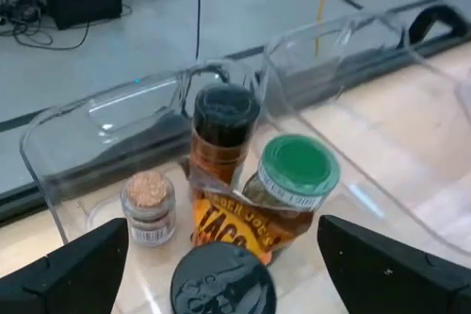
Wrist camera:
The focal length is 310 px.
To end up at the orange bottle, should the green-lidded jar at (295, 172) be nudged left or right? Answer: left
Is a rightward move of the cork-topped jar at (148, 204) required to bring it in line with the stationary gripper? True or false? Answer: True.
Does the green-lidded jar at (295, 172) appear to the left or to the right of the black-lidded jar at (224, 282) in the frame? Answer: right
Is the black-lidded jar at (224, 282) supposed to come closer to the camera or go farther from the camera to get to the orange bottle? Answer: farther
